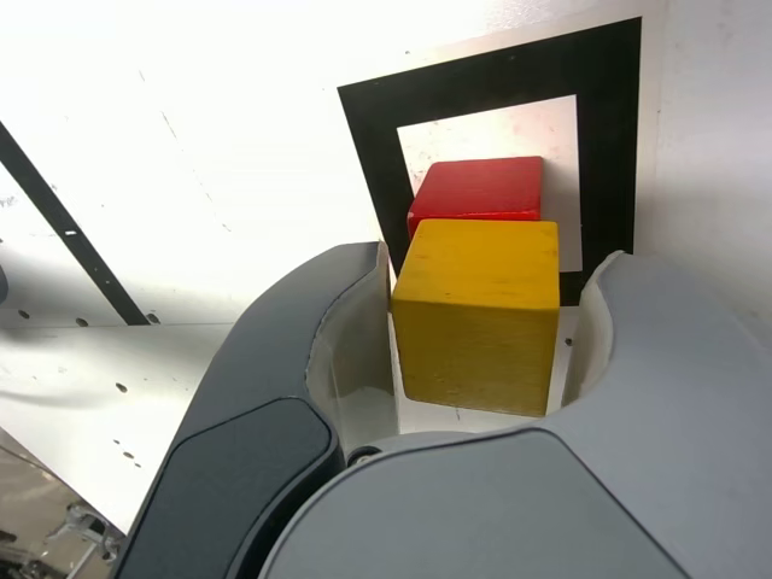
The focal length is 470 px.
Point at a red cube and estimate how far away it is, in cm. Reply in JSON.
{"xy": [481, 188], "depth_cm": 15.4}
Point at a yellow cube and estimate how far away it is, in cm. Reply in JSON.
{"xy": [477, 313], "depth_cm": 11.1}
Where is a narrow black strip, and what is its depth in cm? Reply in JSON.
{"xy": [60, 216], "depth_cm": 25.1}
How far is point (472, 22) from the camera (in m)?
0.146
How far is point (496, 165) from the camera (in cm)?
16.5
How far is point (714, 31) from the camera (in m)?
0.132
